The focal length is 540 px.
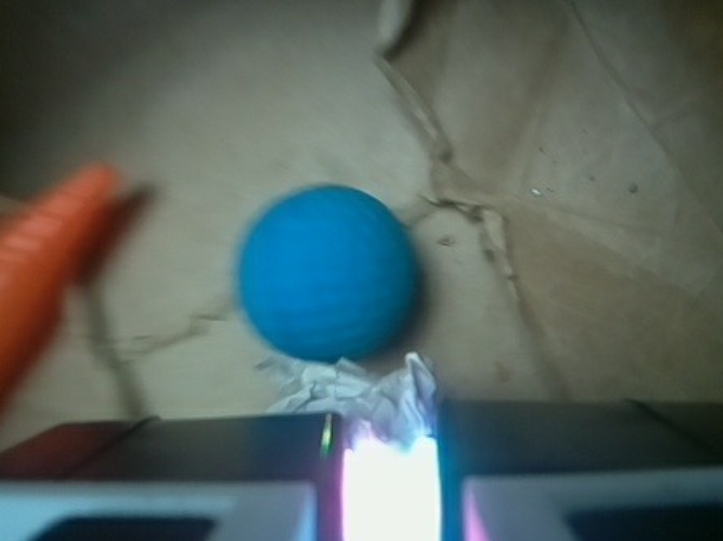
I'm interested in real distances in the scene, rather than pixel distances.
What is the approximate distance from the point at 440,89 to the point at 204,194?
68 millimetres

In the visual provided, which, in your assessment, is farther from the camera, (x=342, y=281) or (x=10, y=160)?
(x=10, y=160)

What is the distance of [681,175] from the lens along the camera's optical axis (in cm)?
12.8

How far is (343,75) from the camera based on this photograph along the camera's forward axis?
141 millimetres

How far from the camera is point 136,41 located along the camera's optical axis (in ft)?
0.465

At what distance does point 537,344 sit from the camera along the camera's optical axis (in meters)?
0.130

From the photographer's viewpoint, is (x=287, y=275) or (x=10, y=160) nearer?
(x=287, y=275)

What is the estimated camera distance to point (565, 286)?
130 mm

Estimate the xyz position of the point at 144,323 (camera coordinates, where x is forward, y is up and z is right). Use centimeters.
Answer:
(14.2, -1.4, -5.8)

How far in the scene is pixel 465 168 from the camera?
132 mm

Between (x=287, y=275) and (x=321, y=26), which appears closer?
(x=287, y=275)

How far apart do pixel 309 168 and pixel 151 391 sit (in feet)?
0.237

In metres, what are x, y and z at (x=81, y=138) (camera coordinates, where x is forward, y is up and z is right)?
(0.146, 0.037, -0.078)

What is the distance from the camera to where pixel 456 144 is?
0.434 feet

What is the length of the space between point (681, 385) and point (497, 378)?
0.044m

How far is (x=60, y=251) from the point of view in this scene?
0.132 meters

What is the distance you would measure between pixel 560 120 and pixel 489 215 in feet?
0.102

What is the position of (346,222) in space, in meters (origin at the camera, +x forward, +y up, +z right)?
(0.113, 0.010, -0.003)

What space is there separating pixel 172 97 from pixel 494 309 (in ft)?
0.338

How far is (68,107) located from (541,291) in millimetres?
136

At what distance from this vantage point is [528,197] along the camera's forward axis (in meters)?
0.133
